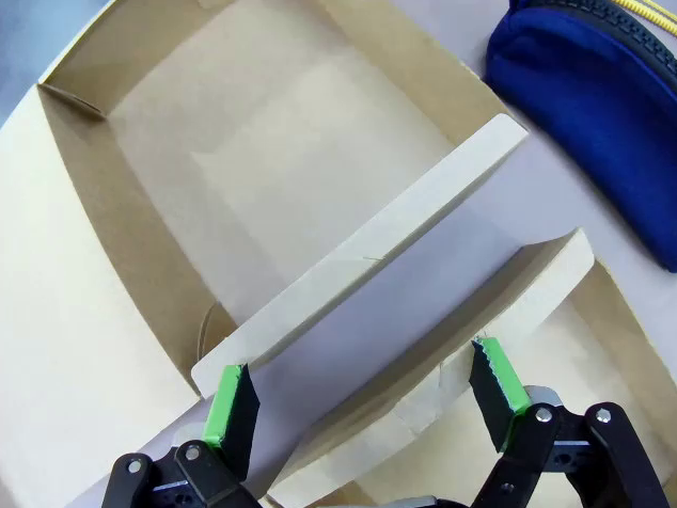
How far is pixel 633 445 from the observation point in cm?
7.0

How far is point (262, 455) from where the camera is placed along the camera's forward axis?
0.774ft

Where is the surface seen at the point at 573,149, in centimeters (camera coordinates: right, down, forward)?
(15.5, -6.9, 21.6)

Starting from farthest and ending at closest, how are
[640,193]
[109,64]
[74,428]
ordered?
[109,64]
[640,193]
[74,428]

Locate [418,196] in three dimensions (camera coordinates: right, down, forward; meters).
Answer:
(0.033, -0.024, 0.156)

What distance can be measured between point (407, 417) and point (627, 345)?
0.145 m

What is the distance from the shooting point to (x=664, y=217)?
185 mm

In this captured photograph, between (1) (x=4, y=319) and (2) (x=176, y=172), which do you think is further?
(2) (x=176, y=172)

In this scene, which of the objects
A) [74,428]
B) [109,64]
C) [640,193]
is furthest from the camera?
[109,64]

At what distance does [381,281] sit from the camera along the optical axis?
0.773 feet

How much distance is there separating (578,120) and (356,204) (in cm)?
15.6

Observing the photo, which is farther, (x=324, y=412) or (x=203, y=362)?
(x=324, y=412)

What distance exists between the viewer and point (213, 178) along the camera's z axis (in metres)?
0.255

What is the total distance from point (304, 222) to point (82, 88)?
0.661ft

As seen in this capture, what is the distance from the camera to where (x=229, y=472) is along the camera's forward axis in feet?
0.266

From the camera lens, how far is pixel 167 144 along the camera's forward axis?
0.856 ft

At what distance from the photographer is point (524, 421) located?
9.0 cm

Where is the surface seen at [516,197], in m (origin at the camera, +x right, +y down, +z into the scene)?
(0.114, -0.036, 0.230)

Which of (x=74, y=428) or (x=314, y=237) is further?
(x=314, y=237)

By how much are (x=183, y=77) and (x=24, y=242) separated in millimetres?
173

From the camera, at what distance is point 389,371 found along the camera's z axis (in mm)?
212

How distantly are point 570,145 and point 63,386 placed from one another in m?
0.329

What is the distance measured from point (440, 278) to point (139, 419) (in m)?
0.186
